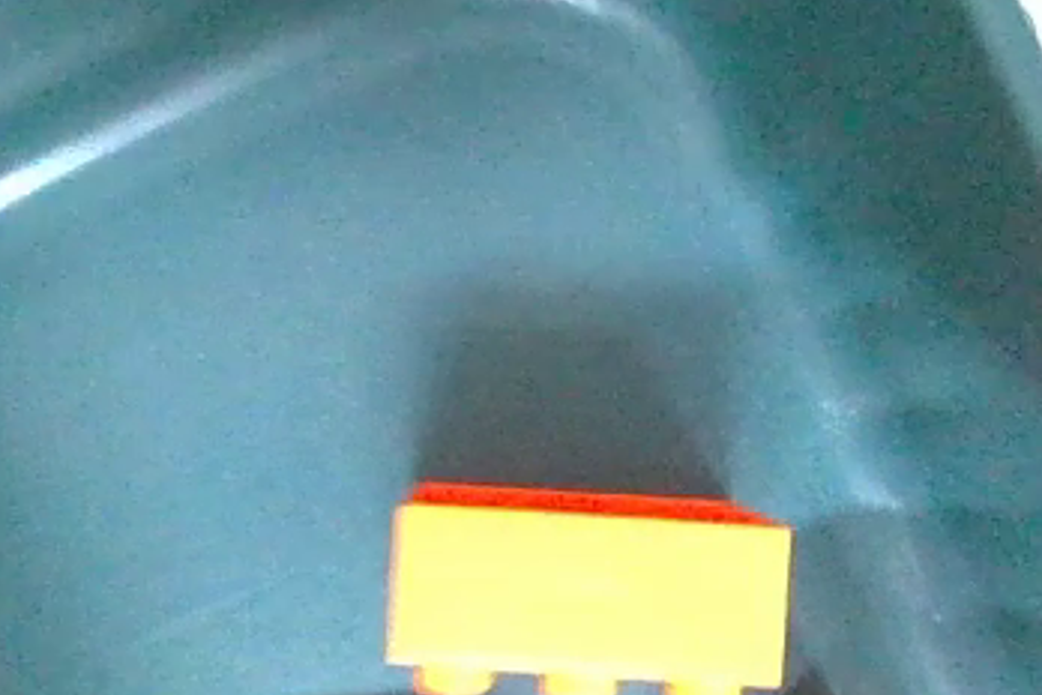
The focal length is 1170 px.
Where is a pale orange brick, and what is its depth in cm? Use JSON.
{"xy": [585, 591], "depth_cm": 14.2}
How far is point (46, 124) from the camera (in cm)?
16.4
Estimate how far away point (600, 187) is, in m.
0.173
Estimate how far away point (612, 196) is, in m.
0.173
